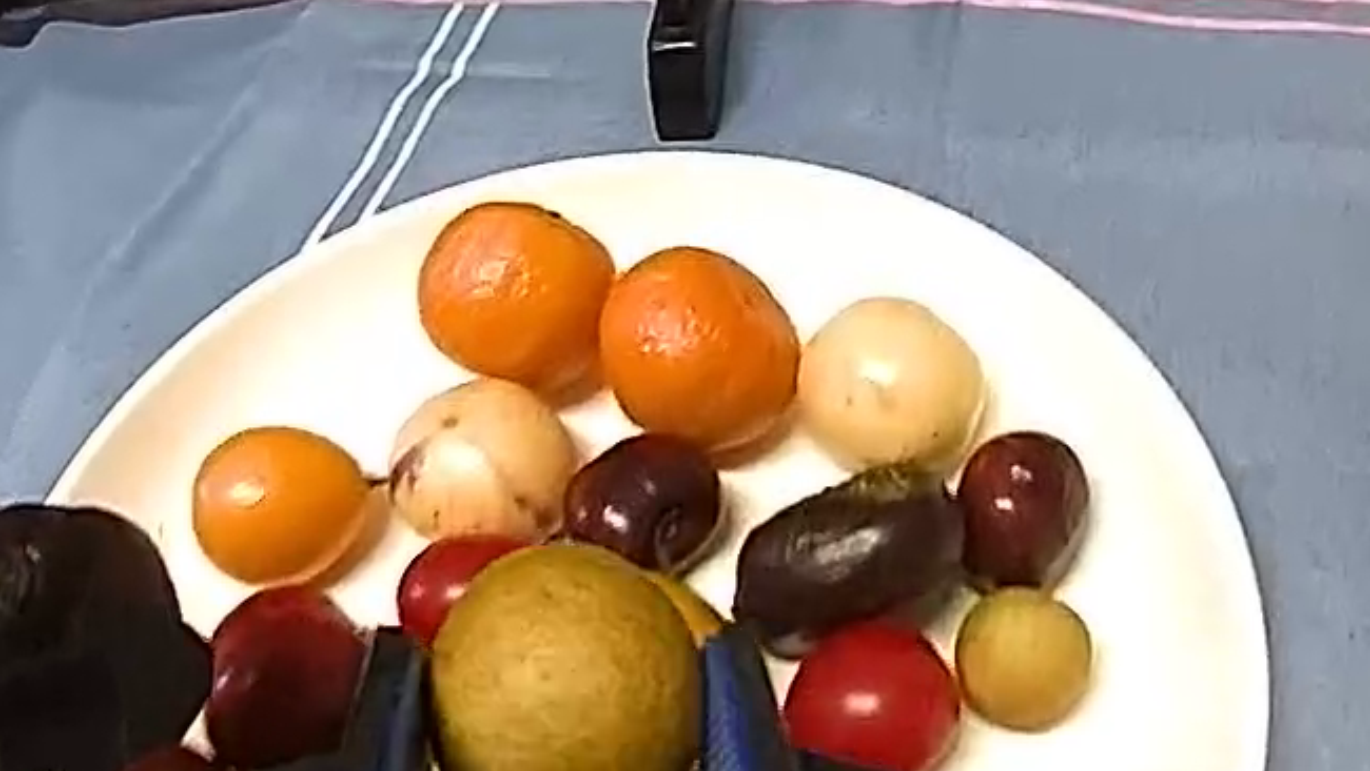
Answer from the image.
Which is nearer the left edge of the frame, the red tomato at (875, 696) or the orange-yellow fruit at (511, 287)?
The orange-yellow fruit
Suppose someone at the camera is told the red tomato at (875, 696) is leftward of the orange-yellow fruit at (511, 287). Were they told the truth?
No
